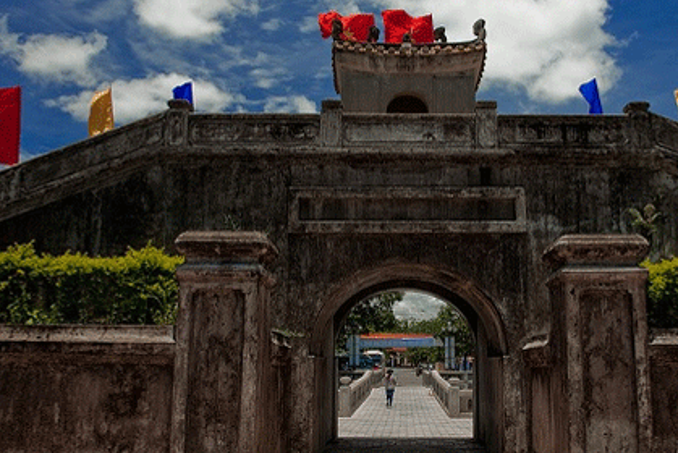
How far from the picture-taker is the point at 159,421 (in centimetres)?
955

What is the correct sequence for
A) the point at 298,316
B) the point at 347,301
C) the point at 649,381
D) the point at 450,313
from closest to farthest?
the point at 649,381
the point at 298,316
the point at 347,301
the point at 450,313

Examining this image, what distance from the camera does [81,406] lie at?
969 cm

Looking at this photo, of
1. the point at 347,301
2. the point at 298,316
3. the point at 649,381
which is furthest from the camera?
the point at 347,301

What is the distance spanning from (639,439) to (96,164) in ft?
33.7

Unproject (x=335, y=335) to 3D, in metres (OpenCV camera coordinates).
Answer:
(-0.05, 2.44, 17.35)

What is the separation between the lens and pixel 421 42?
18.7 m

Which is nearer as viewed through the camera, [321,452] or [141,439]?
[141,439]

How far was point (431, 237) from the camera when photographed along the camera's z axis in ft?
43.4

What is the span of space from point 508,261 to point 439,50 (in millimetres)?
6219

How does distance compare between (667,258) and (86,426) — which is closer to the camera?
(86,426)

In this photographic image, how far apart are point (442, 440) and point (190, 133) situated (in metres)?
8.92

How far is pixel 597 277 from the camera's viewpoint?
917 cm

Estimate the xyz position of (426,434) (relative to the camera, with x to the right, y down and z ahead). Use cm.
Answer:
(218, 513, 1913)

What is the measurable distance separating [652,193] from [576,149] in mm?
1589

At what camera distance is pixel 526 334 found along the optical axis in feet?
42.6

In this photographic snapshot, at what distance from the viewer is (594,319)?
360 inches

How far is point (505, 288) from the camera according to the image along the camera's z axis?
13113 millimetres

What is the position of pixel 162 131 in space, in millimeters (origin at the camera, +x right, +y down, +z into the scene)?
(-3246, -1762, 14218)

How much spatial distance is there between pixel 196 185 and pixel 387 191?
351 cm

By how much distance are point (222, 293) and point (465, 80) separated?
10006 mm

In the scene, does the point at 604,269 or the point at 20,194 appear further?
the point at 20,194

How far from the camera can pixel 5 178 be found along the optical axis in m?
14.3
